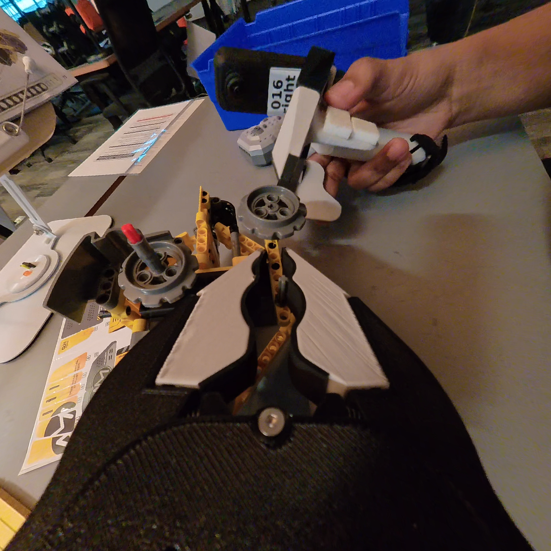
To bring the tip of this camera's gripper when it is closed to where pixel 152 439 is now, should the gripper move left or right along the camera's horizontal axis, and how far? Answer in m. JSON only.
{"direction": "left", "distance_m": 0.026}

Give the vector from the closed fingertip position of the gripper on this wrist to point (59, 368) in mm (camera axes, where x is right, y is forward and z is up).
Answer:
(-218, 81, -108)

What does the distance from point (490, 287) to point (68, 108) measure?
5.651 meters

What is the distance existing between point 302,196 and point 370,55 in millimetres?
237

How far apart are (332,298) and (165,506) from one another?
0.250ft

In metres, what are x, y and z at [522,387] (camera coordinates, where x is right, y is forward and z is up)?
(0.150, 0.140, -0.068)

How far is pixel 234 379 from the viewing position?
6.8cm

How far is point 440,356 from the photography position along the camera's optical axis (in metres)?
0.159

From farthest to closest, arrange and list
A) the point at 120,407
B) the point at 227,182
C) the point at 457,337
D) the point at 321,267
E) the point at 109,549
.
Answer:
1. the point at 227,182
2. the point at 321,267
3. the point at 457,337
4. the point at 120,407
5. the point at 109,549

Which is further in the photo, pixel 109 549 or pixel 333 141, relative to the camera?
pixel 333 141

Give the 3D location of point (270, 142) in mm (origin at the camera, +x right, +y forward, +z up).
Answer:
(-7, 311, 179)

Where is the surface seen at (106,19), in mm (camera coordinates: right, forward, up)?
(-942, 1285, 1423)

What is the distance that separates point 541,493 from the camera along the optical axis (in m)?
0.117

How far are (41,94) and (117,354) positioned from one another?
0.295 meters

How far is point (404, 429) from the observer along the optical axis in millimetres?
54

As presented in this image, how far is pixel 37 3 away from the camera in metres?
4.110

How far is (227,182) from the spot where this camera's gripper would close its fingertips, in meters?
0.234

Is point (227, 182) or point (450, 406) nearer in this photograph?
point (450, 406)

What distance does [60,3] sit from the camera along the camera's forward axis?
61.67 inches

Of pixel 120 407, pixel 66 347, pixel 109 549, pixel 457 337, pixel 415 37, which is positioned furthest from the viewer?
pixel 415 37

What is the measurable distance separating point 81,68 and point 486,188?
7.972ft

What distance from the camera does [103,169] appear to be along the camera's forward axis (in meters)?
0.475

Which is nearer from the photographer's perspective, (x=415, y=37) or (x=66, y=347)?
(x=66, y=347)

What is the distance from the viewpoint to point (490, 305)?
16.8cm

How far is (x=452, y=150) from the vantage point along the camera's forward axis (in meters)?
0.262

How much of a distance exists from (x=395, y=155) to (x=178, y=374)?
0.207 m

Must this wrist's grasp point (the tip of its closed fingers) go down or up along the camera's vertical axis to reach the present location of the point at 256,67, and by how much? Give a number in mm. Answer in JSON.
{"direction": "up", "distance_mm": 164}
